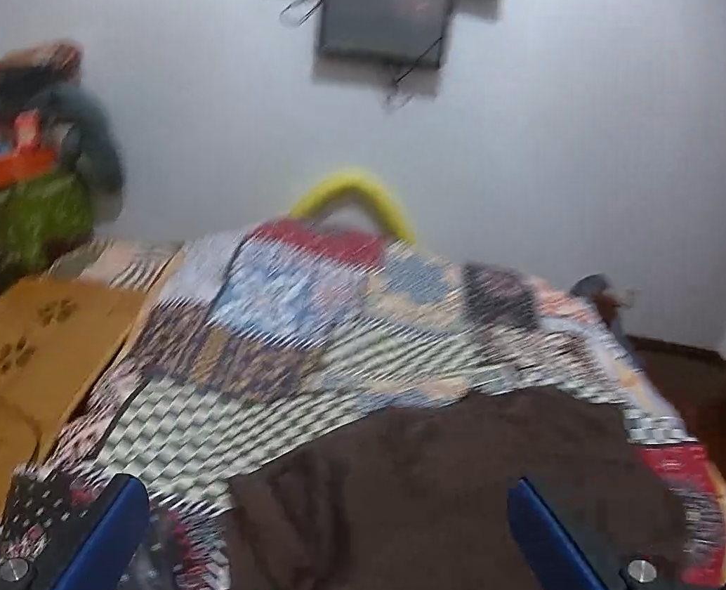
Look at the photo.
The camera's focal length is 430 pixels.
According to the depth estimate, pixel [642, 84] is 1.27 m from the camera.
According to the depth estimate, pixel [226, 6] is 1.18 m from the camera.
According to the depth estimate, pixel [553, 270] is 1.64 m from the camera.
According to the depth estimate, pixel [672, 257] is 1.59 m from the camera.
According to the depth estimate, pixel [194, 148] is 1.40 m from the camera.
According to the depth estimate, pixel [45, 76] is 1.03 m from the camera.
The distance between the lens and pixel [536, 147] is 1.42 m.
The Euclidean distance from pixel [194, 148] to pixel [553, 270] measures 1.44 m.
